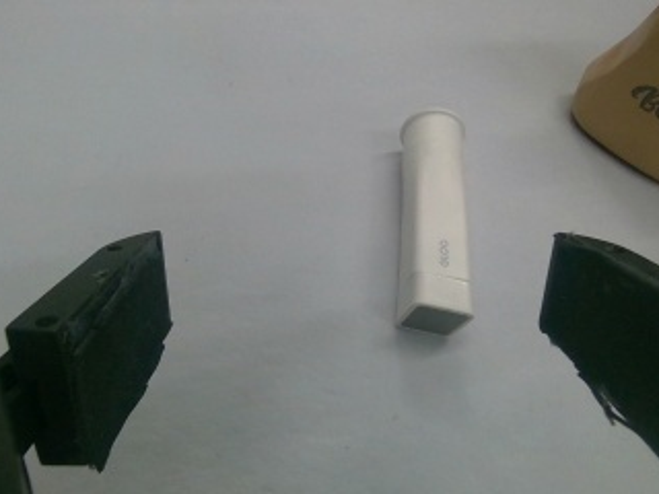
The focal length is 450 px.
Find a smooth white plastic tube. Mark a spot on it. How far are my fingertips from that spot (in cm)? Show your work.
Where the fingertips would meet: pixel (348, 255), depth ≈ 11.2 cm
Smooth white plastic tube: pixel (435, 301), depth ≈ 13.8 cm
Forward = object depth − fingertip depth = 13.8 − 11.2 = 2.6 cm
Right of the fingertips ≈ 2.9 cm
Down from the fingertips ≈ 1.5 cm
Total distance = √(forward² + right² + down²) = √(2.6² + 2.9² + 1.5²) = 4.2 cm
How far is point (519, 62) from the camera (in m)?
0.27
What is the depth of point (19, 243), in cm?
14.4
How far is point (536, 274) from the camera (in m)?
0.18
